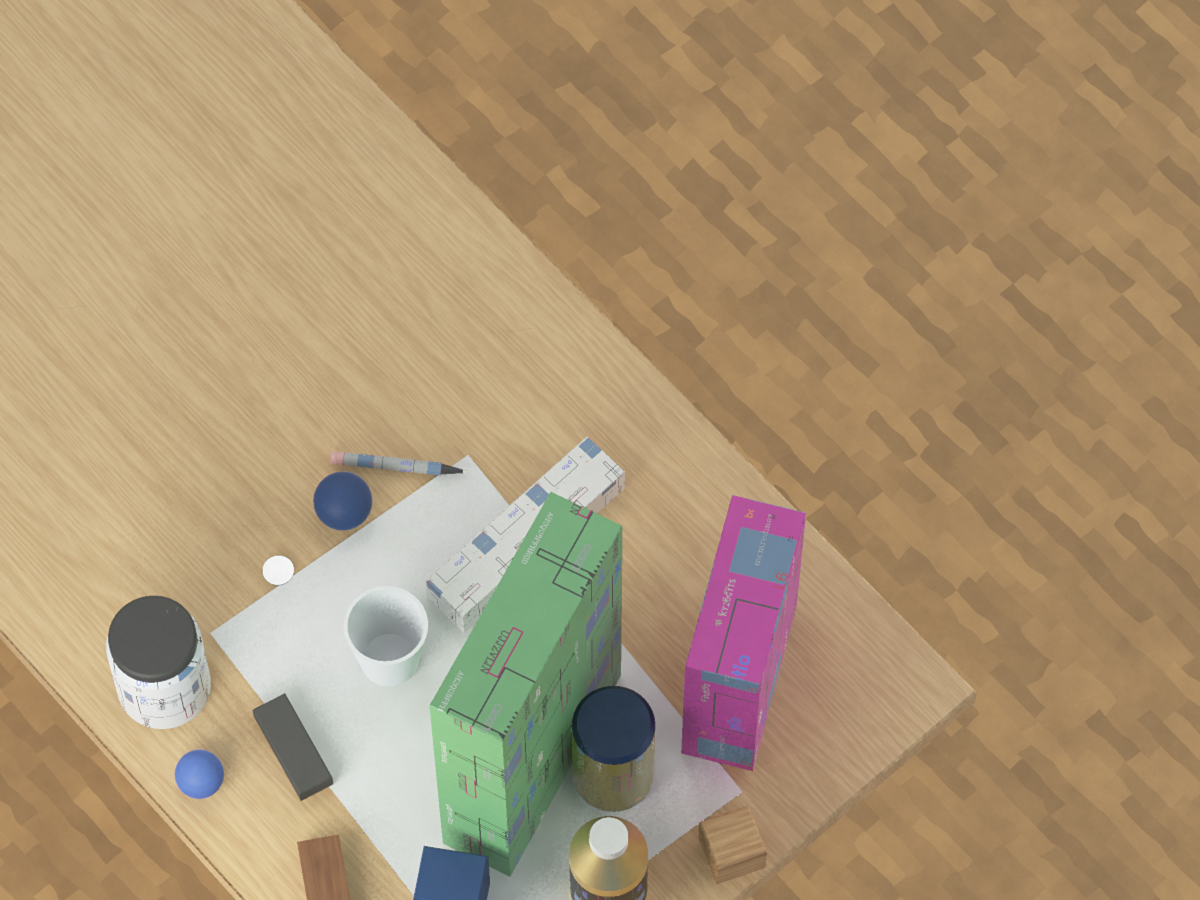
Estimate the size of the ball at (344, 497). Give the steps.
Real size ~ 4.8 cm
Opposite edges: (321, 521), (363, 480)
Size in the image = sqrt((363 - 321)**2 + (521 - 480)**2) = 59 px
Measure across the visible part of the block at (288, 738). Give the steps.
Real size ~ 8.6 cm
Opposite edges: (268, 702), (317, 791)
Size in the image = sqrt((317 - 268)**2 + (791 - 702)**2) = 102 px
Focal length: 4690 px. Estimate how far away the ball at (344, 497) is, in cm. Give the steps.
Distance = focal length * real size / size in the image = 4690 * 4.8 / 59 = 381.6 cm
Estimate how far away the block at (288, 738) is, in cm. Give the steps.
Distance = focal length * real size / size in the image = 4690 * 8.6 / 102 = 395.4 cm
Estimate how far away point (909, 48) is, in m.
4.766
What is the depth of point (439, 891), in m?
3.691
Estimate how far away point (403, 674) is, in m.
3.807
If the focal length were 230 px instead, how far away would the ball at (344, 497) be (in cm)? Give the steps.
Distance = focal length * real size / size in the image = 230 * 4.8 / 59 = 18.7 cm
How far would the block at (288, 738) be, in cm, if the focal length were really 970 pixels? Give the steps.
Distance = focal length * real size / size in the image = 970 * 8.6 / 102 = 81.8 cm
